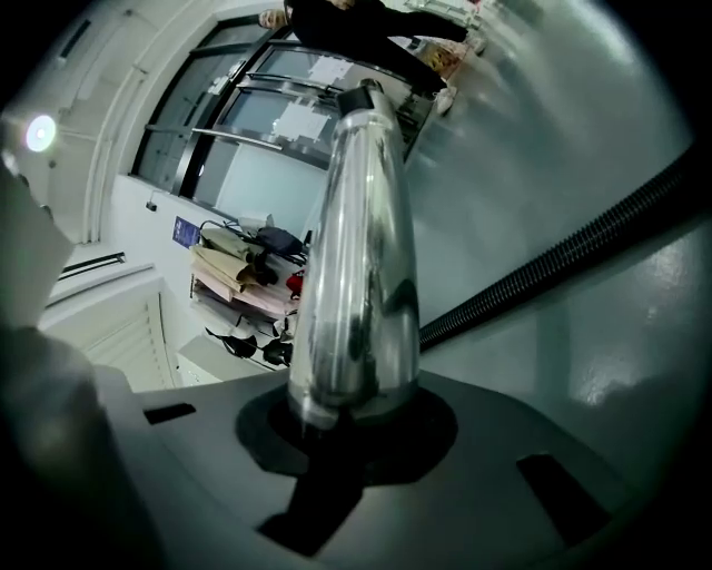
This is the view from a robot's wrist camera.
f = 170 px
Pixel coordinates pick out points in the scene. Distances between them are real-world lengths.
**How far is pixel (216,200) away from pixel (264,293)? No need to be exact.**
Best guess: 1.50 metres.

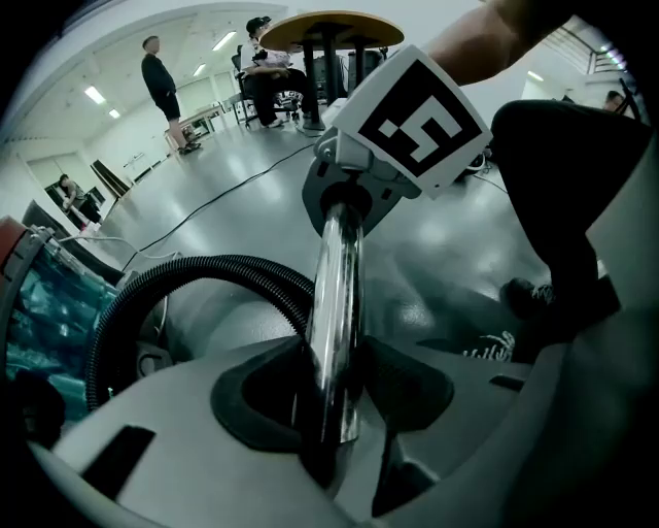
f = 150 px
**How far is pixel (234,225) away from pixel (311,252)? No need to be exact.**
Best guess: 0.27 metres.

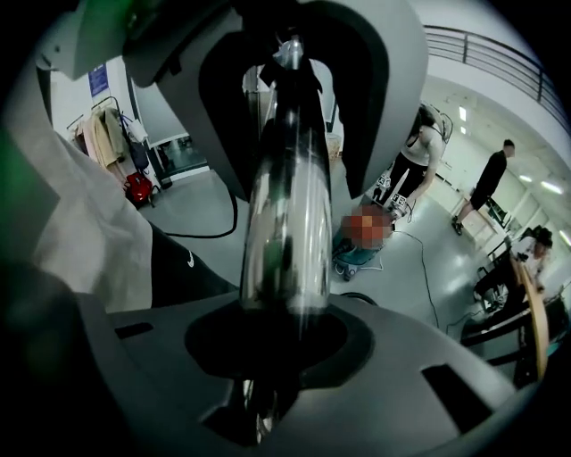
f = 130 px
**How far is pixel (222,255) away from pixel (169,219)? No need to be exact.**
Best guess: 0.90 metres.

